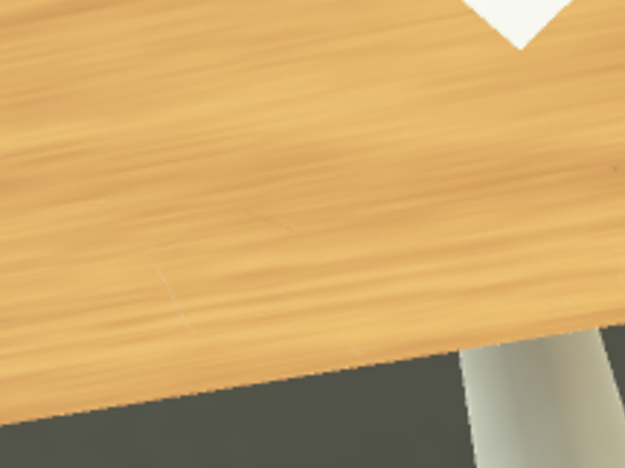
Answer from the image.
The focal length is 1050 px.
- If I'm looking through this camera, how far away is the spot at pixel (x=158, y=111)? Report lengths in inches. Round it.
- 11 in
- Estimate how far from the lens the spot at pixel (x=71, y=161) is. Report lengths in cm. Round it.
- 30 cm
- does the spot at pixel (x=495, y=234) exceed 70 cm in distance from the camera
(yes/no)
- no
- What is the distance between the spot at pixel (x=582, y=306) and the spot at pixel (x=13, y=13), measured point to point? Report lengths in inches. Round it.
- 7 in
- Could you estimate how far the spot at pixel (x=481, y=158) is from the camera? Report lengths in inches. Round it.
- 12 in
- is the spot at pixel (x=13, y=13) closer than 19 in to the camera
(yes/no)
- yes
